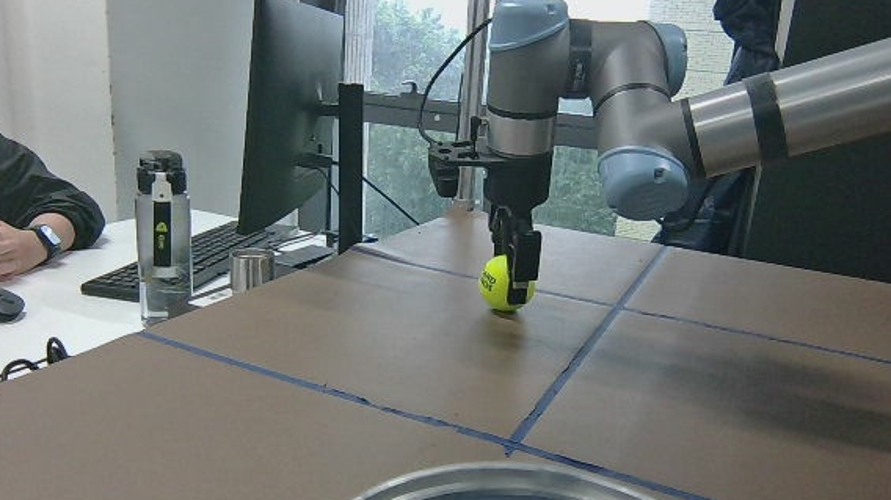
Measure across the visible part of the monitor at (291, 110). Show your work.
True size ~ 31.2 cm
Opposite edges: (284, 215), (300, 4)
Apparent size = sqrt((300 - 284)**2 + (215 - 4)**2) = 212 px
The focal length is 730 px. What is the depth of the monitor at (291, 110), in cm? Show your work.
Depth = focal length * true size / apparent size = 730 * 31.2 / 212 = 107.4 cm
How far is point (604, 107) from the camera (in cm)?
70.2
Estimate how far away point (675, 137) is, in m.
0.649
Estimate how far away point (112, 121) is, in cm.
220.4
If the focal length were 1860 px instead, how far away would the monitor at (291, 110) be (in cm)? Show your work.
Depth = focal length * true size / apparent size = 1860 * 31.2 / 212 = 273.7 cm
